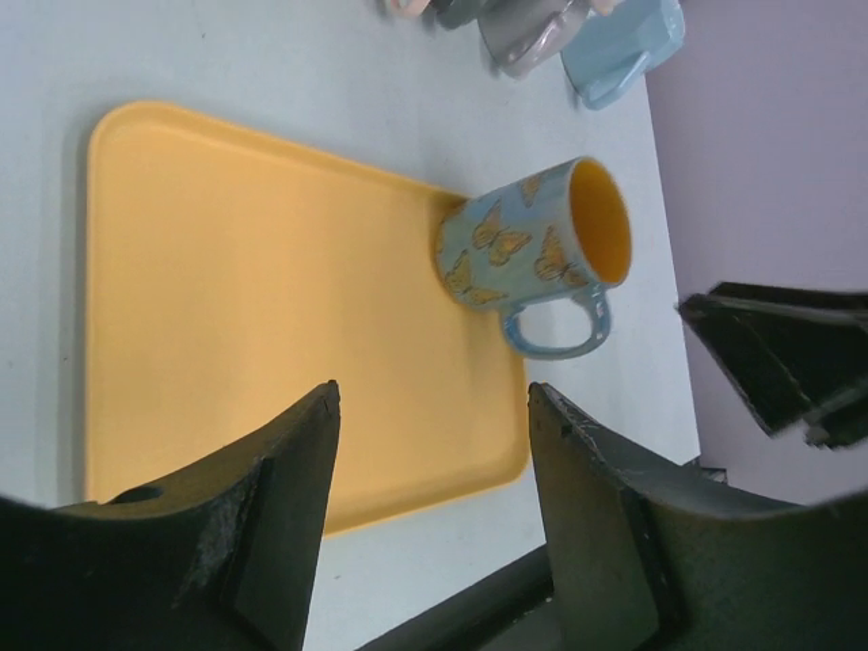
(1) Range to the butterfly-patterned mug seen at [544, 238]?
[a] 21.2 inches
[b] 12.6 inches
[c] 4.4 inches
[d] 7.4 inches
Solution: b
(2) How far to go forward till I'm level with the yellow tray seen at [261, 267]?
[a] 10.2 inches
[b] 5.1 inches
Solution: b
(3) Looking at the gripper, is the butterfly-patterned mug seen at [544, 238] off to its left or its right?
[a] right
[b] left
Solution: a
(4) For the next grasp on the yellow tray seen at [261, 267], shift left or shift right?
[a] left
[b] right
Solution: a
